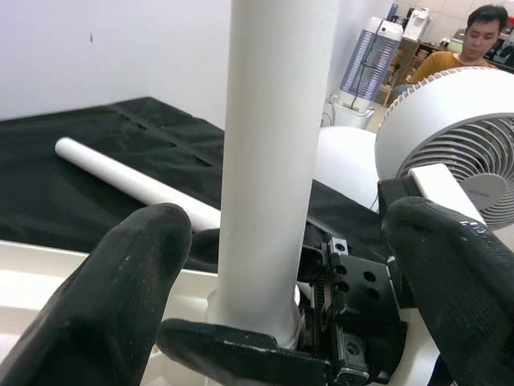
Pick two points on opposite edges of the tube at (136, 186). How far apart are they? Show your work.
Actual size ≈ 3.1 cm
Edges: (132, 196), (143, 173)
Size in the image = √((143 − 132)² + (196 − 173)²) = 25 px
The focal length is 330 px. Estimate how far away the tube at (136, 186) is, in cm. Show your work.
Depth = focal length × actual size ÷ size in the image = 330 × 3.1 ÷ 25 = 40.9 cm
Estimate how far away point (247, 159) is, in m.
0.114
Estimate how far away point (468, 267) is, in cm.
6.7
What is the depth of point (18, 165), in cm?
41.0
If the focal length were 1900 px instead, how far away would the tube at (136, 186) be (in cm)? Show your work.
Depth = focal length × actual size ÷ size in the image = 1900 × 3.1 ÷ 25 = 235.6 cm
